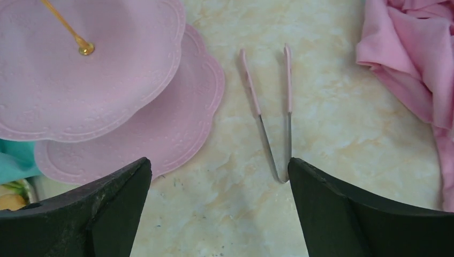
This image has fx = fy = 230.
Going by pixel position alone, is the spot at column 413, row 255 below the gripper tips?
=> Yes.
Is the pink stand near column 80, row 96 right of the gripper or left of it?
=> Left, that's it.
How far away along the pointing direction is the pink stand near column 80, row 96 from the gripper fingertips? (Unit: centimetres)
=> Roughly 7.1 cm.
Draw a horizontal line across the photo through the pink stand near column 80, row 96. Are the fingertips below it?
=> Yes.
